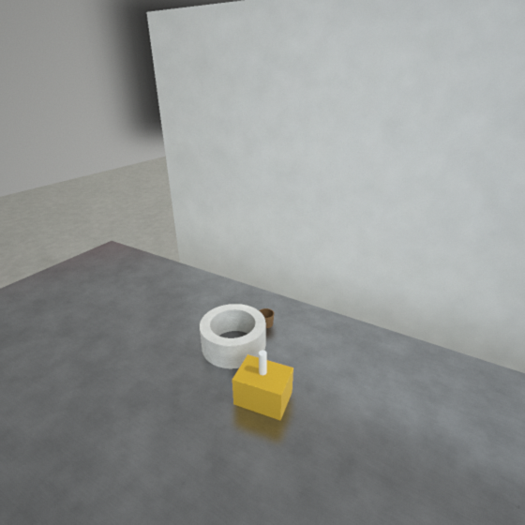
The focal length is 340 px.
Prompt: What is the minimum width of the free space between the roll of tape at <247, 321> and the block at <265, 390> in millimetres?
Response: 25 mm

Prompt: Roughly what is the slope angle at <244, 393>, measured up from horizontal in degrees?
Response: 90°

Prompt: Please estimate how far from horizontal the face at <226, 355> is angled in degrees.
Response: 90°

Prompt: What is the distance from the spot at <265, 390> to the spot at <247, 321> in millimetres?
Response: 174 mm

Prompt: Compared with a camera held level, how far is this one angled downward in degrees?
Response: 28°

